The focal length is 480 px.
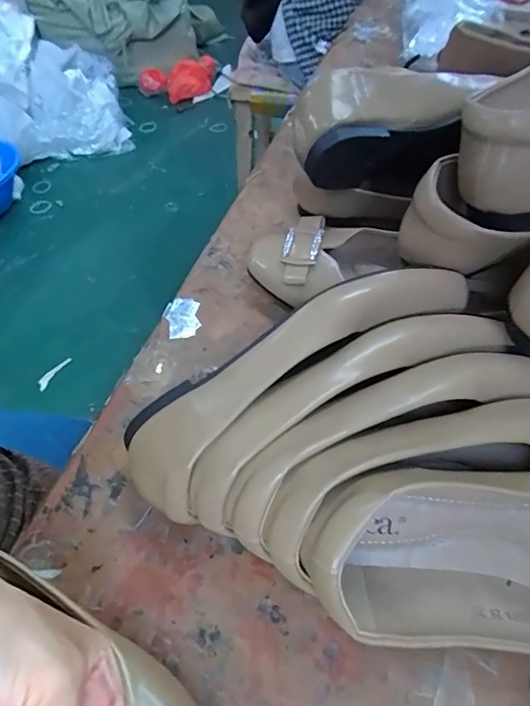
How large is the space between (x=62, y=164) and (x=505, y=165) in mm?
1813

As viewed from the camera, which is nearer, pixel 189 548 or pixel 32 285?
pixel 189 548

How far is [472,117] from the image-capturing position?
0.264 meters

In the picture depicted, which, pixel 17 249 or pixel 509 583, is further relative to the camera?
pixel 17 249

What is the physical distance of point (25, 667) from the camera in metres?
0.174

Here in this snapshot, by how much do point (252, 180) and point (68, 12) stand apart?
199.5 centimetres

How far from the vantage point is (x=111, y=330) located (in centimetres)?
130.1

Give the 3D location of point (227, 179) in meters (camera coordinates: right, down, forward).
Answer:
(-0.133, -0.627, 1.713)

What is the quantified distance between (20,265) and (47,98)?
2.338 ft

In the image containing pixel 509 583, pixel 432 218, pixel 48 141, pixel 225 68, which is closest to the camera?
pixel 509 583

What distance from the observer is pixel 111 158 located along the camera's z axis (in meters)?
1.783

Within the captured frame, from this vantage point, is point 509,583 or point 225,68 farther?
point 225,68

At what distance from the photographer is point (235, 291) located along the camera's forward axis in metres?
0.406

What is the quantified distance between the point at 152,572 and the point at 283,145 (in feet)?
1.447

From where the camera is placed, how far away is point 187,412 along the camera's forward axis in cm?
26.9

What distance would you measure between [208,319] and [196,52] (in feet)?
7.227

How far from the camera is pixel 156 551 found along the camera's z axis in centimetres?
27.9

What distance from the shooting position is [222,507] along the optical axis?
245 millimetres

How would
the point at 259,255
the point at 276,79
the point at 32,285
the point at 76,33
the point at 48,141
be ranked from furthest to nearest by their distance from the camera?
the point at 76,33, the point at 48,141, the point at 32,285, the point at 276,79, the point at 259,255

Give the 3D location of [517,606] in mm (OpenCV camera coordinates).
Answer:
(130, 130, 244)

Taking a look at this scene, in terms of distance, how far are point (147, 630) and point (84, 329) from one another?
3.763ft

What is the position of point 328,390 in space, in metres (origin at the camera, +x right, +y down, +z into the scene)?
(0.034, 0.021, 0.259)

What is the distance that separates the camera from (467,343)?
0.278m
